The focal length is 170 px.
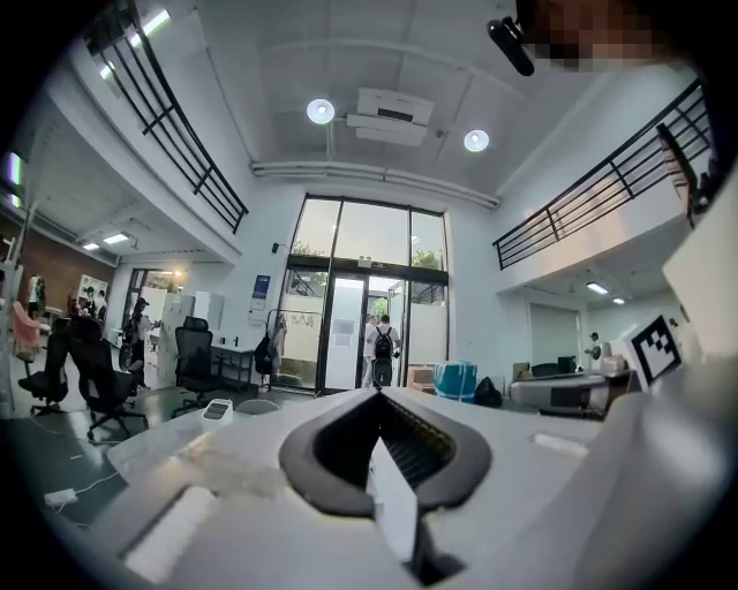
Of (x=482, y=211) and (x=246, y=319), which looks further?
(x=482, y=211)

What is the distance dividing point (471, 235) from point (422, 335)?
245.8 centimetres

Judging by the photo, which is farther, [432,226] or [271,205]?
[432,226]

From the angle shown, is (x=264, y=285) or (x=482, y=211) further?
(x=482, y=211)

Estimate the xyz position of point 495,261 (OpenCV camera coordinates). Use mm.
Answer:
(2729, -881, 3354)

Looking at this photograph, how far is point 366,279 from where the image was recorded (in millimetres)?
3287

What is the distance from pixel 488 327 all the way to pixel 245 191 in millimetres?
5652

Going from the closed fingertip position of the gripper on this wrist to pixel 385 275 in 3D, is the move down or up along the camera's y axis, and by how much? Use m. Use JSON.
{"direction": "up", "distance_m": 0.520}

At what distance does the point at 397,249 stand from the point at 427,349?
2.08 m

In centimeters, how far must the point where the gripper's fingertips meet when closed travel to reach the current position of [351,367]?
308.9

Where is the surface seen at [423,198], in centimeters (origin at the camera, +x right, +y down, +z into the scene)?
(114.1, -228.1, 347.6)

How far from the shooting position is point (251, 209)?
9.787 feet

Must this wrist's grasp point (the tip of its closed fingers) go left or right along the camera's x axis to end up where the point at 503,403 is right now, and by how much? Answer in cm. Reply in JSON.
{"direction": "right", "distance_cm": 225.3}

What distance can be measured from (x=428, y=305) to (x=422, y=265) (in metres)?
0.84

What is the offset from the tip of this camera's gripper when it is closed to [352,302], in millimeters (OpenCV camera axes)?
(-387, -13, 3076)

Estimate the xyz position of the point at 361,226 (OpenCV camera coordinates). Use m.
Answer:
(-0.239, -1.577, 3.514)

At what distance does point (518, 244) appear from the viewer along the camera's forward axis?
2774 millimetres

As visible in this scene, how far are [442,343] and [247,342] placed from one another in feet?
11.65

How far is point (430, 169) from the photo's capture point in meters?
3.58

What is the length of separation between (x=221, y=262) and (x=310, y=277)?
1.83 meters

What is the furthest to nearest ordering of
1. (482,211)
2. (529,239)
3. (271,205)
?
(482,211)
(271,205)
(529,239)

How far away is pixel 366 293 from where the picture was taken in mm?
3225

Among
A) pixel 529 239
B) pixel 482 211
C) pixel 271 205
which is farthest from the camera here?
pixel 482 211

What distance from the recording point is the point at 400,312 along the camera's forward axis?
322.3 cm

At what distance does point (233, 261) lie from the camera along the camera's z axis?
2.68 meters

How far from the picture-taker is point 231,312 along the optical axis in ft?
8.54

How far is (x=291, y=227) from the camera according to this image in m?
3.08
